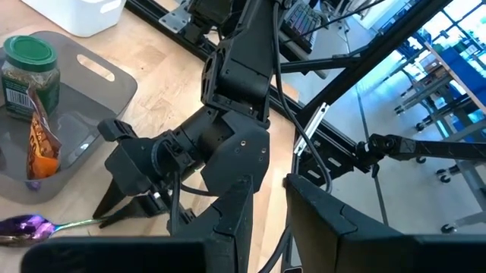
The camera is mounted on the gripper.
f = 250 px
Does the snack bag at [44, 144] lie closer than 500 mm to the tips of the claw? Yep
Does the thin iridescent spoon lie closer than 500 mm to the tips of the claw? Yep
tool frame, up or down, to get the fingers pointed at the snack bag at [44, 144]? Down
